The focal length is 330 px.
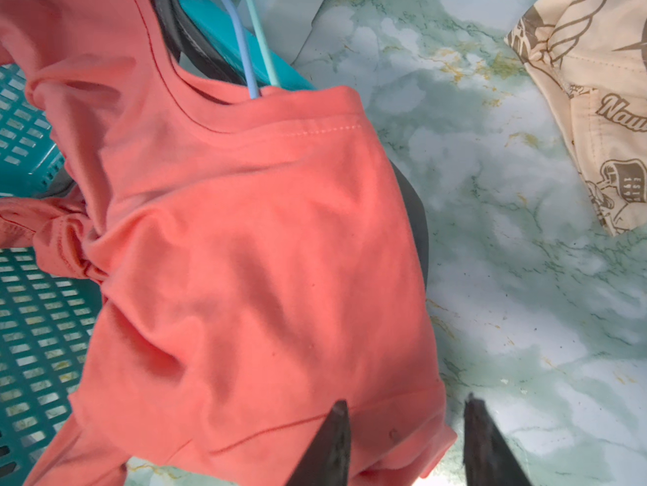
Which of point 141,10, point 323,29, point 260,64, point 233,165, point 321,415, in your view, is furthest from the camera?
point 323,29

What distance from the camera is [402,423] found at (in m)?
0.11

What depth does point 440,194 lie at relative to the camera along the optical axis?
0.765 ft

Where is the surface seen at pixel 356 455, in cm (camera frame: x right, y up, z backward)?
(1.2, -6.4, -11.0)

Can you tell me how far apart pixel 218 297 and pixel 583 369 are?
212 millimetres

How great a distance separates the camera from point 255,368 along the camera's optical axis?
0.12m

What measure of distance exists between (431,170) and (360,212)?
14.0 centimetres

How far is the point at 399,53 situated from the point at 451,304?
0.640 ft

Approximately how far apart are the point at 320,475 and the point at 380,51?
28.6 cm

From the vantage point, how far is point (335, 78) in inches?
11.18

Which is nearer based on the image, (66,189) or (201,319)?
(201,319)

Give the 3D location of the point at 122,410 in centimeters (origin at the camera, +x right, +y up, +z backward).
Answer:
(-7.3, -5.8, -14.8)

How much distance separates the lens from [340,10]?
0.29 m

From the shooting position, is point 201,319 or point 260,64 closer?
point 201,319

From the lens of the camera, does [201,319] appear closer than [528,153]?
Yes

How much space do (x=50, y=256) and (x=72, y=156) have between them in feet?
0.36

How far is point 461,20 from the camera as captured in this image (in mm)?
248

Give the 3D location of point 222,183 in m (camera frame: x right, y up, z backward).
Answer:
(-0.037, 0.022, -0.141)

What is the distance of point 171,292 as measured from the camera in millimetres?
146

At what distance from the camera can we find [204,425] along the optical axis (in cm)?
12.8

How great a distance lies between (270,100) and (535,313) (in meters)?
0.20

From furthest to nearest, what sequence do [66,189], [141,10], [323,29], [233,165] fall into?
[66,189] → [323,29] → [141,10] → [233,165]

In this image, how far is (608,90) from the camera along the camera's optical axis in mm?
179
